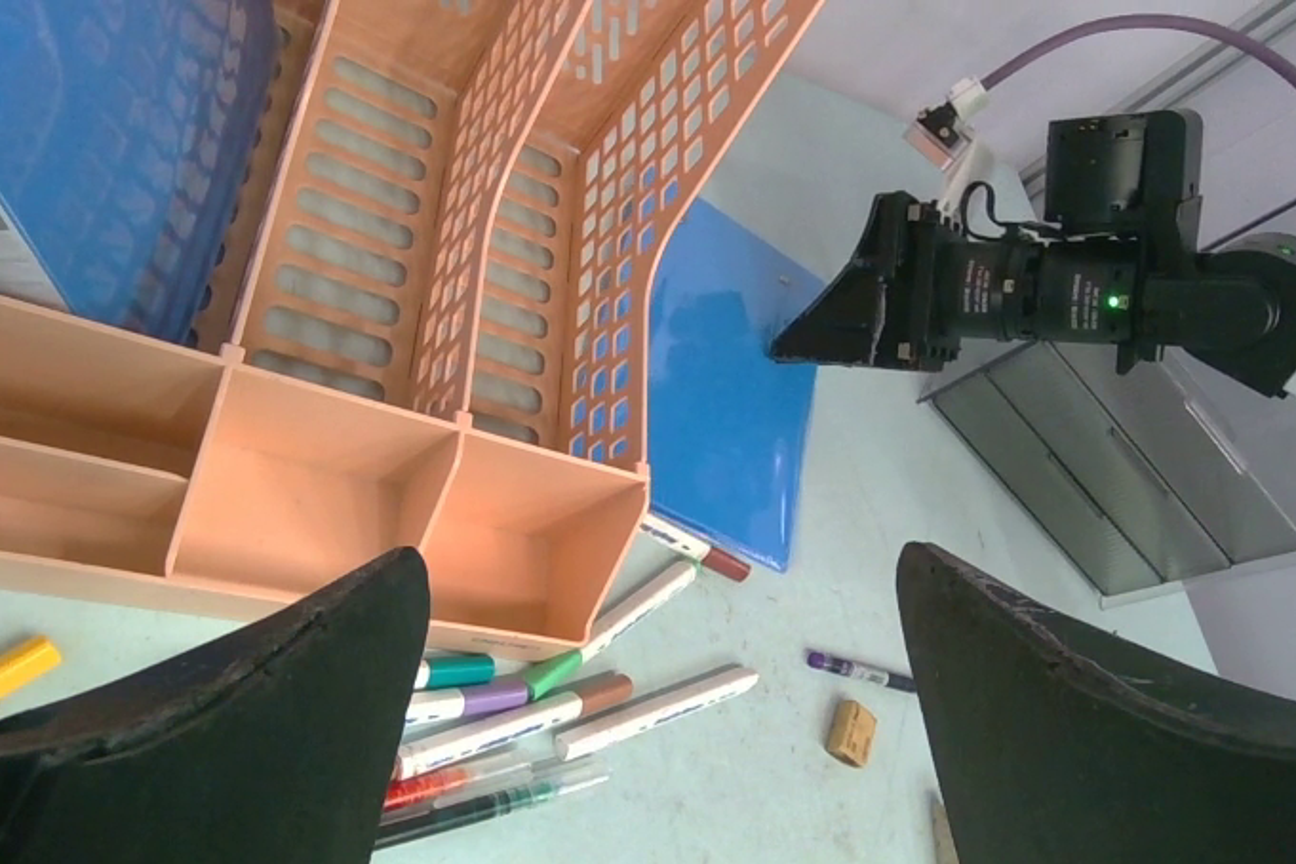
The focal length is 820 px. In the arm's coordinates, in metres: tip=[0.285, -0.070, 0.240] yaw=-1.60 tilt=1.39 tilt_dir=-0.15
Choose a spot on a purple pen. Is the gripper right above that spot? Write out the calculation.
Purple pen: at (821, 661)
Spot straight below the gripper: (339, 729)
Offset right in the image ≈ 0.264 m
Offset up in the image ≈ 0.061 m
Image right, in the arm's axes = (cos(yaw), sin(yaw)) = (cos(-1.60), sin(-1.60)) = (-0.029, -1.000)
Image up, in the arm's axes = (-sin(yaw), cos(yaw)) = (1.000, -0.029)
Move = offset right * image right + offset up * image up = 0.264 * (-0.029, -1.000) + 0.061 * (1.000, -0.029) = (0.053, -0.266) m
Target = tip + move = (0.285, -0.070) + (0.053, -0.266) = (0.338, -0.336) m
Distance to move = sqrt(0.053^2 + (-0.266)^2) = 0.271 m
Lined up (within 0.02 m)? 0.271 >= 0.02, so no
